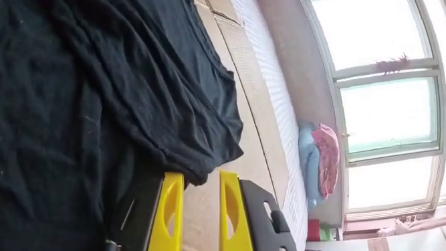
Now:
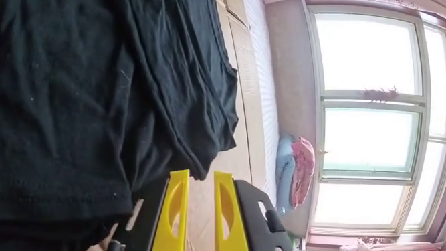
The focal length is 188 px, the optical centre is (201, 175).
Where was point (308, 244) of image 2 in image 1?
[345, 233]
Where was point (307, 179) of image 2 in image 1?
[334, 166]
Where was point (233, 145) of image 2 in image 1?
[240, 153]
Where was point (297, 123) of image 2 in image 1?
[314, 110]
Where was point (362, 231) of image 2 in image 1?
[398, 211]
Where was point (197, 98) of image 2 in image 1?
[184, 117]
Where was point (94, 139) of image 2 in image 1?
[69, 193]
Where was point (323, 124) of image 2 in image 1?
[341, 106]
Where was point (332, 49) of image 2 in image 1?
[334, 27]
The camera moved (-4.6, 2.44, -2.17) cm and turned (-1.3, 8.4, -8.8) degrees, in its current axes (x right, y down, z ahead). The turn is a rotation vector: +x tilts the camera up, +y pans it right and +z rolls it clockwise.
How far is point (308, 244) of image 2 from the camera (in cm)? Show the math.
Match in image 1: (345, 233)
Lens distortion: too large to triangulate
Depth: about 296.3 cm
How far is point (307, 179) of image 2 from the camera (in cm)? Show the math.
Match in image 1: (334, 166)
Lens distortion: too large to triangulate
Depth: about 203.5 cm
